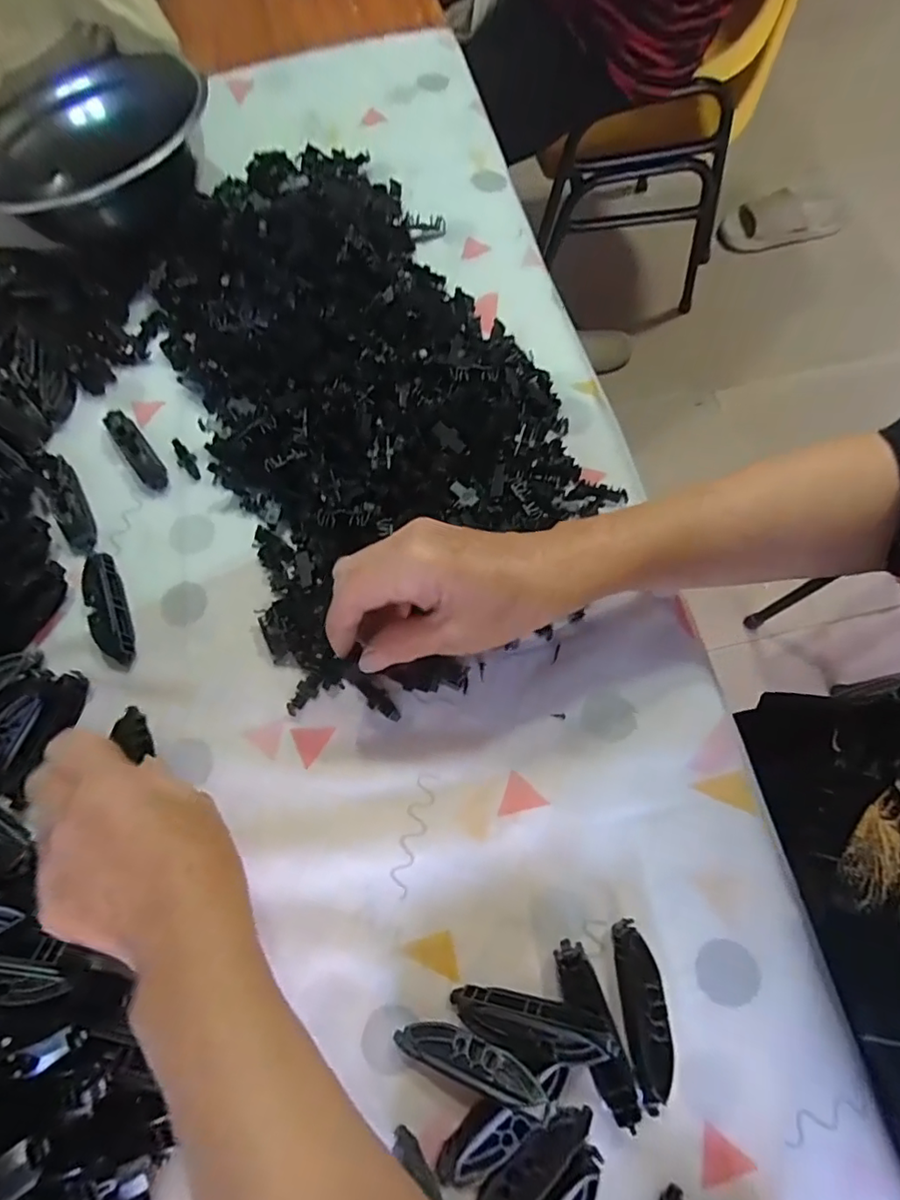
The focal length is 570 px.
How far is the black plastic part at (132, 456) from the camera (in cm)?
42.0
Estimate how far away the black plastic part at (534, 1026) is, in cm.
28.4
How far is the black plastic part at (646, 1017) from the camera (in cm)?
29.3
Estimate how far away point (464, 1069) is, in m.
0.27
